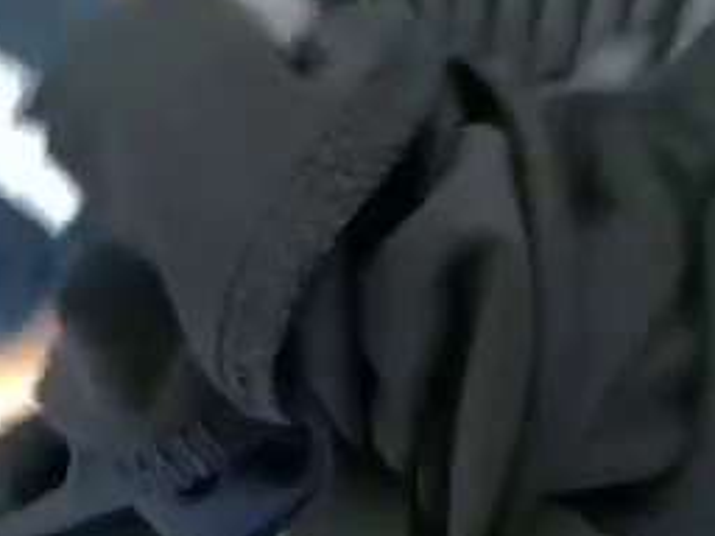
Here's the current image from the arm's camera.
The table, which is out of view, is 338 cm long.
How far away does the spot at pixel (411, 392) sit from the point where this was shot? Answer in a sentence.
Answer:
The image puts the spot at pixel (411, 392) at a depth of 0.093m.
what's the real distance the spot @ (562, 344) to the spot at pixel (411, 392)
Answer in a sentence.
Answer:
The estimated distance from the spot at pixel (411, 392) to the spot @ (562, 344) is 0.020m.
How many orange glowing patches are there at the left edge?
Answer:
One
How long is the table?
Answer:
The table is 338 cm long.
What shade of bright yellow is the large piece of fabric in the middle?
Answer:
It's dark grey, not yellow.
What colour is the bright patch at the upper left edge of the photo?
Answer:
White
